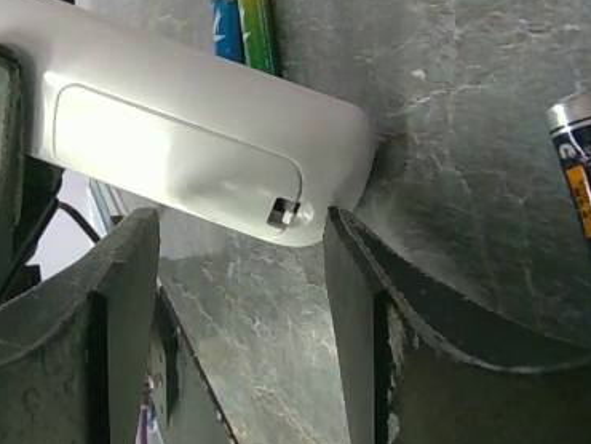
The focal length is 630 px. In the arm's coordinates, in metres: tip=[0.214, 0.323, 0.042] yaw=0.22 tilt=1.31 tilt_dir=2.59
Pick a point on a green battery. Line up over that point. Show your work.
Green battery: at (256, 2)
Spot straight below the gripper: (254, 220)
Gap right in the image ≈ -0.056 m
Gap up in the image ≈ 0.057 m
Image right, in the arm's axes = (cos(yaw), sin(yaw)) = (cos(0.22), sin(0.22)) = (0.976, 0.218)
Image up, in the arm's axes = (-sin(yaw), cos(yaw)) = (-0.218, 0.976)
Move = gap right × image right + gap up × image up = -0.056 × (0.976, 0.218) + 0.057 × (-0.218, 0.976) = (-0.067, 0.043) m
New position = tip + move = (0.214, 0.323) + (-0.067, 0.043) = (0.147, 0.366) m
Distance to move = √((-0.067)² + 0.043²) = 0.080 m
Lined up before moving (within 0.02 m)? 0.080 ≥ 0.02, so no
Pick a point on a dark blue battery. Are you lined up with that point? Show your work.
Dark blue battery: at (227, 37)
Spot straight below the gripper: (254, 220)
Gap right in the image ≈ -0.083 m
Gap up in the image ≈ 0.046 m
Image right, in the arm's axes = (cos(yaw), sin(yaw)) = (cos(0.22), sin(0.22)) = (0.976, 0.218)
Image up, in the arm's axes = (-sin(yaw), cos(yaw)) = (-0.218, 0.976)
Move = gap right × image right + gap up × image up = -0.083 × (0.976, 0.218) + 0.046 × (-0.218, 0.976) = (-0.091, 0.027) m
New position = tip + move = (0.214, 0.323) + (-0.091, 0.027) = (0.123, 0.350) m
Distance to move = √((-0.091)² + 0.027²) = 0.095 m
Lined up (within 0.02 m)? 0.095 ≥ 0.02, so no
